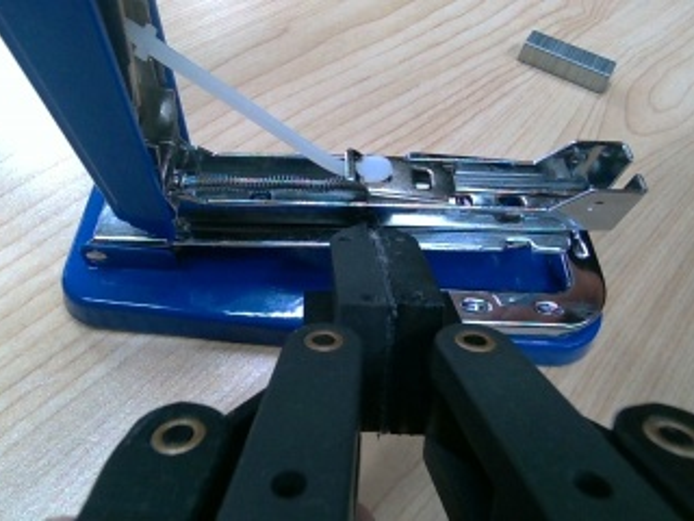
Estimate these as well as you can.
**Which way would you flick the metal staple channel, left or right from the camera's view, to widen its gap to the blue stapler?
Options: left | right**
right

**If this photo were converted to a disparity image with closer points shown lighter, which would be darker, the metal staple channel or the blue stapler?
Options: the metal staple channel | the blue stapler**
the metal staple channel

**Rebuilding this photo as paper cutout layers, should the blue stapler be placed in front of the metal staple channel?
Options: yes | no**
yes

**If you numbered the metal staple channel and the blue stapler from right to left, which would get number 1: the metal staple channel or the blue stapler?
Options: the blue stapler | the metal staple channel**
the metal staple channel

